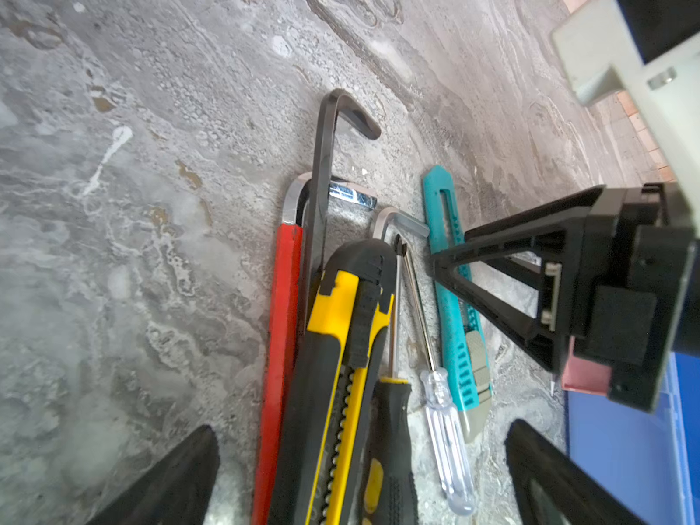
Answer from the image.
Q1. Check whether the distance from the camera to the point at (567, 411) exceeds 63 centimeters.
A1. No

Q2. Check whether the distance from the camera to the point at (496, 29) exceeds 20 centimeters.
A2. Yes

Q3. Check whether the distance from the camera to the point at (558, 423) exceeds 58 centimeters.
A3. No

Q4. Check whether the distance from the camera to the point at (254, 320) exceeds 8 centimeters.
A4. Yes

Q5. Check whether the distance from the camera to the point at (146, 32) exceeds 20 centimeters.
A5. No

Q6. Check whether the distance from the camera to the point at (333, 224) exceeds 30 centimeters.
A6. No

